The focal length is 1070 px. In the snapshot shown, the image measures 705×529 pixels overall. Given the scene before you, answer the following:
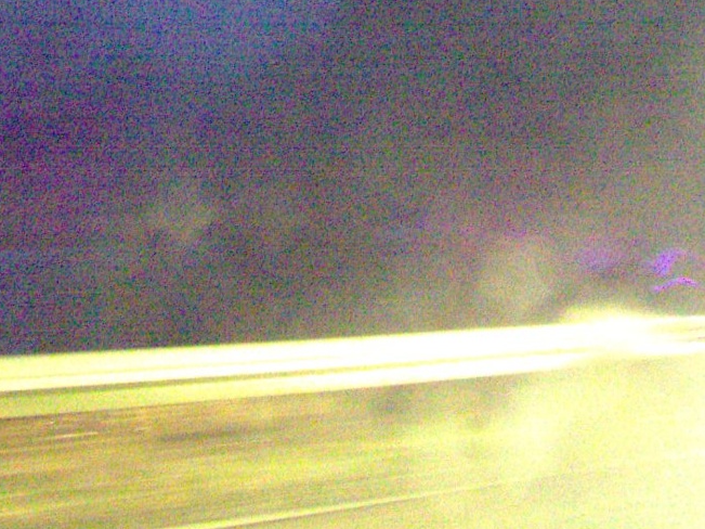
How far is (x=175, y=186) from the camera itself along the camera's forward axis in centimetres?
2441

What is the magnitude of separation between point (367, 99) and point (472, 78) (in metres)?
4.17

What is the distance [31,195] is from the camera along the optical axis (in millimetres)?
22539

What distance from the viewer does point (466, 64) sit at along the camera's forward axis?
107 ft

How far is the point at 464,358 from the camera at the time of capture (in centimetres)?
727

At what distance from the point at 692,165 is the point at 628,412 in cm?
2988

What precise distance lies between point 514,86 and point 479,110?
1522mm

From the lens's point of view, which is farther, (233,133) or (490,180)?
(490,180)

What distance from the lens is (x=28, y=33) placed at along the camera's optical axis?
2516cm

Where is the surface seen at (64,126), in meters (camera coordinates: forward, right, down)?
(23.05, -6.30, -2.91)

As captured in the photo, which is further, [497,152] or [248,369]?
[497,152]

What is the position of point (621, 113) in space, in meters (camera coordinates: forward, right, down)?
(36.25, 9.12, -4.94)

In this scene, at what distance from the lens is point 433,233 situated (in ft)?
110

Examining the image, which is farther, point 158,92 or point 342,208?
point 342,208

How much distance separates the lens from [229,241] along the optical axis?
23780mm

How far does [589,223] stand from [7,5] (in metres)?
22.1

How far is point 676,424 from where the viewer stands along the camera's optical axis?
23.6ft

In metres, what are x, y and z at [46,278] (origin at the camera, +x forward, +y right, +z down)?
(22.45, -6.50, 0.27)

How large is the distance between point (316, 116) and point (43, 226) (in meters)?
11.1

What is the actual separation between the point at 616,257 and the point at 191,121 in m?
19.5

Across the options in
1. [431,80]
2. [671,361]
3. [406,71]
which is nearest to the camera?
[671,361]

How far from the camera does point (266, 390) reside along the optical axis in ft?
23.0

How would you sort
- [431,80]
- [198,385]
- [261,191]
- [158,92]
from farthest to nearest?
1. [431,80]
2. [261,191]
3. [158,92]
4. [198,385]
